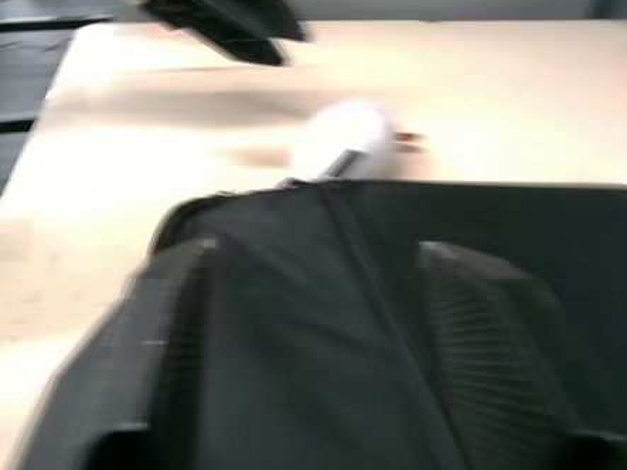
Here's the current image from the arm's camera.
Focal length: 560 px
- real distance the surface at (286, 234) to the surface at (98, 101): 21.3 cm.
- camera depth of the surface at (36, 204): 30.5 cm.
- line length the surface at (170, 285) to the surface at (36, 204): 26.9 cm.
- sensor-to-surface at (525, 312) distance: 7.5 cm.
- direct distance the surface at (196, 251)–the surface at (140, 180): 26.0 cm.
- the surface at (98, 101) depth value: 39.1 cm.
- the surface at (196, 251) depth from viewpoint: 8.6 cm.
